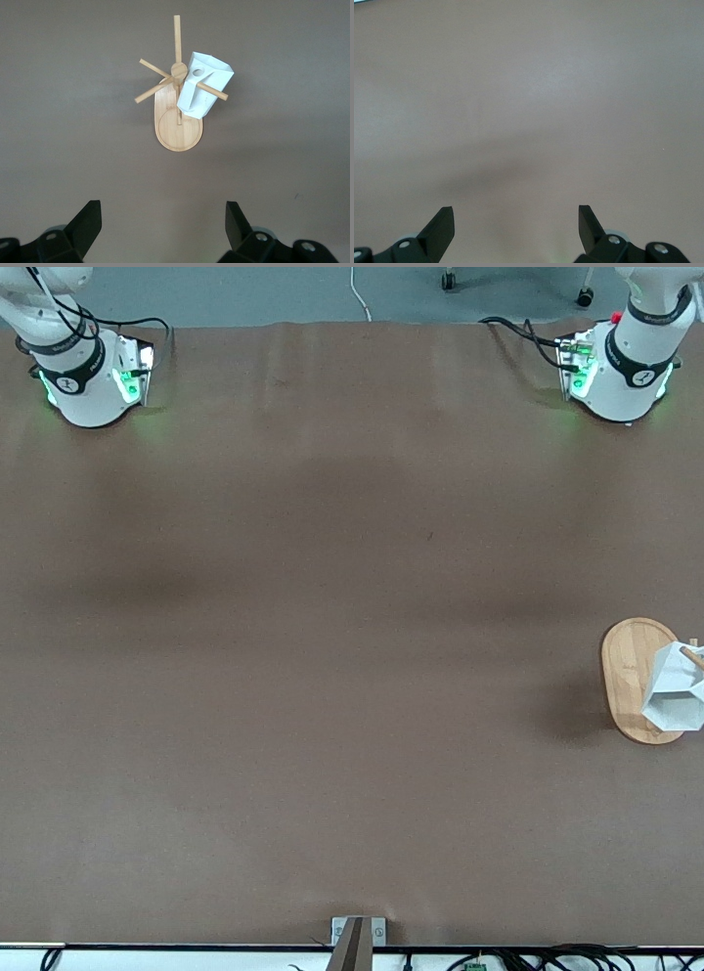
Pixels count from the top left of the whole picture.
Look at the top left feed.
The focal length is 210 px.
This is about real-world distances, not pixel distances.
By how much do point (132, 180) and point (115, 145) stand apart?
11.8 centimetres

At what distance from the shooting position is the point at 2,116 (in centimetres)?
61.3

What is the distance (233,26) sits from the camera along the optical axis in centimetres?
58.5

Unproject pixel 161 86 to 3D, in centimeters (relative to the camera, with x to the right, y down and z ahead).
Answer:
(-2.5, -8.2, 36.5)

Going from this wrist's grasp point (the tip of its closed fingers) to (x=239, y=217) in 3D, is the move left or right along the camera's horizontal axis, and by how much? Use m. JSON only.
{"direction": "right", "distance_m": 0.048}

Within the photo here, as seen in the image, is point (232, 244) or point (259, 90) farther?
point (259, 90)

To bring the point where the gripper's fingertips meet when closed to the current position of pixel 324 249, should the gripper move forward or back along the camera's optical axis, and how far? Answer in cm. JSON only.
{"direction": "back", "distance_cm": 6.9}

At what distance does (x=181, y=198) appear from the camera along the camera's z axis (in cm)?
65.5

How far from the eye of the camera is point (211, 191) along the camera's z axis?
2.140 ft

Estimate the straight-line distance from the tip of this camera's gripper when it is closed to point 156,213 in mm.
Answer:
534

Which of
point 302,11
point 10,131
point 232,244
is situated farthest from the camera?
point 10,131

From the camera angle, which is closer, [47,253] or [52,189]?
[47,253]

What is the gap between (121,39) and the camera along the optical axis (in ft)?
1.925

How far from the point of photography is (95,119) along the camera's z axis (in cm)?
61.7

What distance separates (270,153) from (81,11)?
26.45 inches

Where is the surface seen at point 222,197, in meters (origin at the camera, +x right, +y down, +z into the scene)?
(0.141, 0.197, 0.656)

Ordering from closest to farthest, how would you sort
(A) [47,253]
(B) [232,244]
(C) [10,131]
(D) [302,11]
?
(A) [47,253] < (B) [232,244] < (D) [302,11] < (C) [10,131]

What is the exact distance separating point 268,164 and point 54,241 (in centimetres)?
63.8

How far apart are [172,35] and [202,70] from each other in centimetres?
29.8

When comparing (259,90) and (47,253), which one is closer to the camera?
(47,253)

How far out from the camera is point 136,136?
24.65 inches

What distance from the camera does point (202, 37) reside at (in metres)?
0.589

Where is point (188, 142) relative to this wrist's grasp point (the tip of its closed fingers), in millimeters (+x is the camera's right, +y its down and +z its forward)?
(44, -38, 456)

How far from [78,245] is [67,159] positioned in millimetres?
583

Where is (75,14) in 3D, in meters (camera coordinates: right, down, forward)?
(-0.278, -0.328, 0.576)

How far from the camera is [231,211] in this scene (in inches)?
5.33

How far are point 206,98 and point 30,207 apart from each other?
64.7 centimetres
